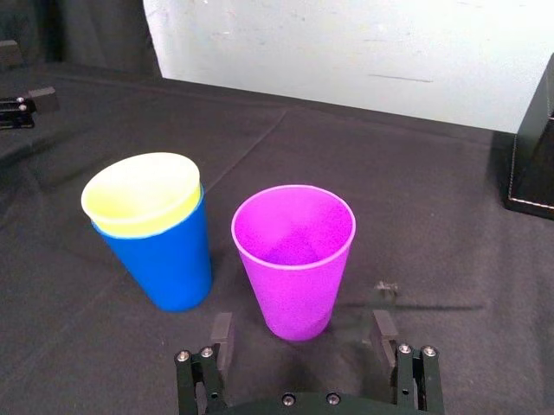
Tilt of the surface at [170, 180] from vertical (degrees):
8
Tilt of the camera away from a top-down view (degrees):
50
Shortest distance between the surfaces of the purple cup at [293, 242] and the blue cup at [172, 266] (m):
0.02
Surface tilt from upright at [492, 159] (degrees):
90
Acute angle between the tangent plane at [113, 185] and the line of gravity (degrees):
18
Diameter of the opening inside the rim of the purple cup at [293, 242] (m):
0.06
